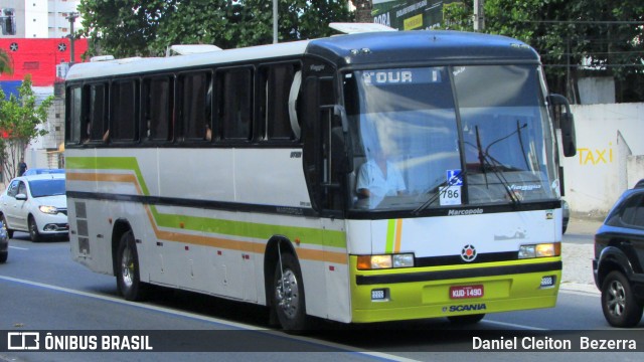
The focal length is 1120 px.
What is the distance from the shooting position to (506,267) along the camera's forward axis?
36.8 feet

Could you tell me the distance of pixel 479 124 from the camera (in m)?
11.3

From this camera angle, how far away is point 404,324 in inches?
537

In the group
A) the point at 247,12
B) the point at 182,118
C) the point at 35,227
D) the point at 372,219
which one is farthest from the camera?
the point at 247,12

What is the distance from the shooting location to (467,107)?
11305 millimetres

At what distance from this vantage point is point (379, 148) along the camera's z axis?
1095 centimetres

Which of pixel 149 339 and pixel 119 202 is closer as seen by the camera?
pixel 149 339

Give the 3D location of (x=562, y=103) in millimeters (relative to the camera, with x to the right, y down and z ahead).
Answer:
(2538, -821, 11844)

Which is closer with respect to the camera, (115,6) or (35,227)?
(35,227)

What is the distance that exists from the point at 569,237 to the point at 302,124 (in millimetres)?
15706

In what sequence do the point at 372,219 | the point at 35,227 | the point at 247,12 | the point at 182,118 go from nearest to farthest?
the point at 372,219 < the point at 182,118 < the point at 35,227 < the point at 247,12

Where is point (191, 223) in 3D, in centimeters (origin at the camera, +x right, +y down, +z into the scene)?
(-171, 56, 1475)

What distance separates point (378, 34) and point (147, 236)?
5856 mm

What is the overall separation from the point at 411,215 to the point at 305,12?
29.2 m

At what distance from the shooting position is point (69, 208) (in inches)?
749

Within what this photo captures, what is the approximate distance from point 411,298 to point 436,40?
272 cm

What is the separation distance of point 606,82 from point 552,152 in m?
22.8

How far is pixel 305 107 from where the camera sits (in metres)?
11.9

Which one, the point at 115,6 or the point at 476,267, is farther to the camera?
the point at 115,6

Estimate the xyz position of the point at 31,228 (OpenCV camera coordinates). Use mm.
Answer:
(-7760, 1278, 30062)

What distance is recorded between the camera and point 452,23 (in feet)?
115

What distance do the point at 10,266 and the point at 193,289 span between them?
915 cm

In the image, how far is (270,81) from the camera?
12.9m
